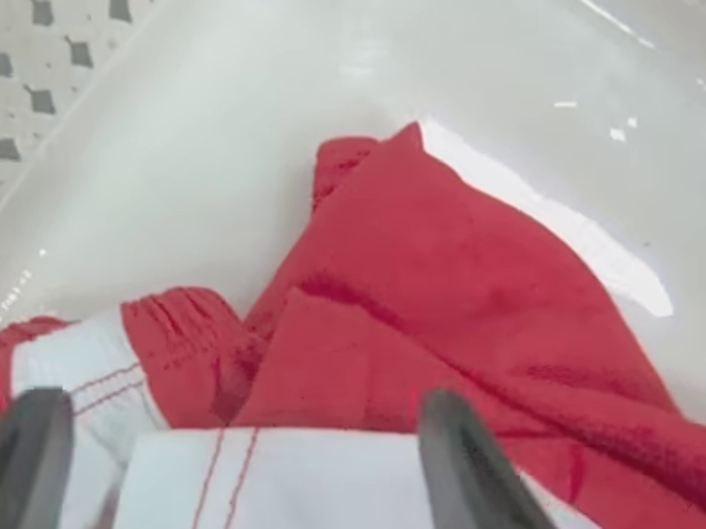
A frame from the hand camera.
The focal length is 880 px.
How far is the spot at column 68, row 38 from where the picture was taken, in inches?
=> 7.4
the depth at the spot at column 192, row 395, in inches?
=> 7.3
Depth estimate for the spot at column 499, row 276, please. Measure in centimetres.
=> 20.1
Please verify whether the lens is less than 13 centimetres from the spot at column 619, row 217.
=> Nope
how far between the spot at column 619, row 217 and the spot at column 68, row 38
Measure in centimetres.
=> 13.7
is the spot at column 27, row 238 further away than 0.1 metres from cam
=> Yep
